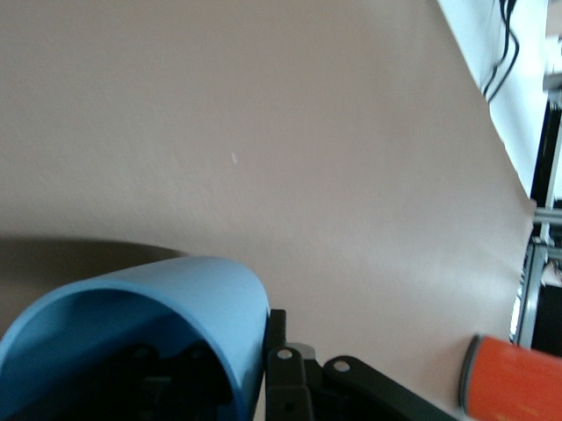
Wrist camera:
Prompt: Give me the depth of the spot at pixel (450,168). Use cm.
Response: That's 52.1 centimetres.

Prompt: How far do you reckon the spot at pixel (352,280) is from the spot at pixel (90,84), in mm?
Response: It comes to 275 millimetres.

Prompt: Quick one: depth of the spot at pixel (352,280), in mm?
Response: Roughly 342 millimetres from the viewpoint.

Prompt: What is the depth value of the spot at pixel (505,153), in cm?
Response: The camera is 78.0 centimetres from the spot at pixel (505,153).

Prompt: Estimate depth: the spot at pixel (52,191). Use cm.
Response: Around 14.9 centimetres.

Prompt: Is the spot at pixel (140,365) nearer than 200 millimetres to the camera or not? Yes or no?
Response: yes

